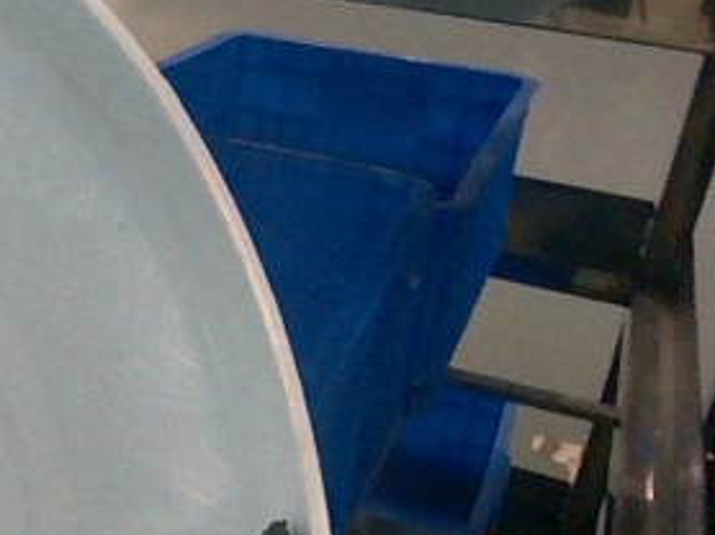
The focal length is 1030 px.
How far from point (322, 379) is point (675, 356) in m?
0.47

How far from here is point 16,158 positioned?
4.50 inches

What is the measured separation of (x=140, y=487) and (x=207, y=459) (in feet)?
0.04

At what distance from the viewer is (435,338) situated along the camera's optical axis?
2.509 ft

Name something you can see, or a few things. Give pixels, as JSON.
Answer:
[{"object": "blue tray", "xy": [317, 253]}]

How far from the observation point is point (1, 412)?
0.12 meters

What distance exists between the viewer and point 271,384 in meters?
0.09

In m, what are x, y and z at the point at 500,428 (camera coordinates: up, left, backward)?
(-0.174, -0.150, -1.132)

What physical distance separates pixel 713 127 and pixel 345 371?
23.06 inches

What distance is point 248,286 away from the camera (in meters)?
0.09

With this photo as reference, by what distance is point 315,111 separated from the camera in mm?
1077

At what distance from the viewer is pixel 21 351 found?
11.4cm

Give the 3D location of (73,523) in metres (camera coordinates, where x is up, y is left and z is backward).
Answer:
(-0.029, 0.032, -0.111)

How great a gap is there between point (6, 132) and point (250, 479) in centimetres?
5.0

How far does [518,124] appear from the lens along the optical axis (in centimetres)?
88.9
